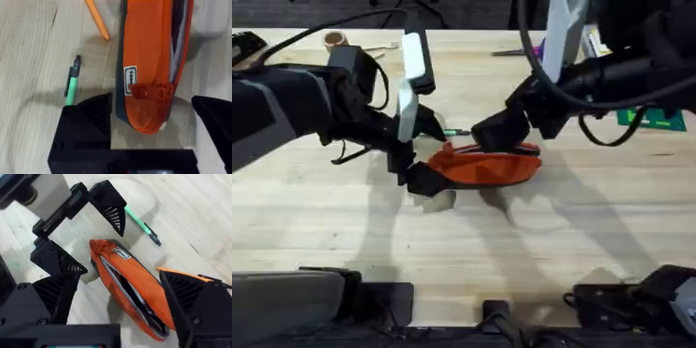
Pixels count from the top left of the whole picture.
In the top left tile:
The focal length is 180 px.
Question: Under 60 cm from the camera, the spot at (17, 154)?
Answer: Yes.

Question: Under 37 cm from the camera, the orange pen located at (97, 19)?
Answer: Yes.

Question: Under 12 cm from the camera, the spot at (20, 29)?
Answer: No.

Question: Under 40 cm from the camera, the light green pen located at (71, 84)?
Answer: Yes.

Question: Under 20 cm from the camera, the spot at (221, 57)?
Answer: No.

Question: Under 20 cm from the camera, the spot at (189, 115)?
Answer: No.

